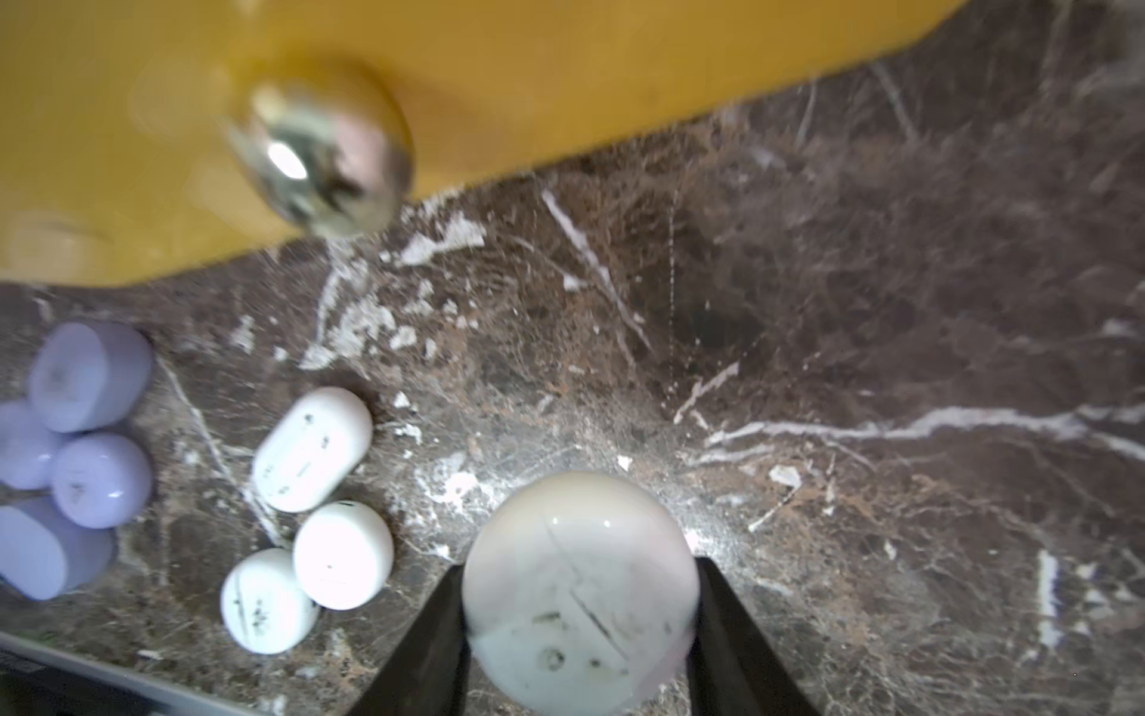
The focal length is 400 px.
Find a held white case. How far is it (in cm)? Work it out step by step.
Location: (576, 620)
Endpoints: (463, 593), (698, 593)
Apparent span = 698 - 463 = 235 px
True span ~ 4.5 cm
Distance from the camera = focal length * true span / apparent span = 400 * 4.5 / 235 = 7.7 cm
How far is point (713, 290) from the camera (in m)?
0.18
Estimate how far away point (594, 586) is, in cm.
7.1
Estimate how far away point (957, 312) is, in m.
0.17
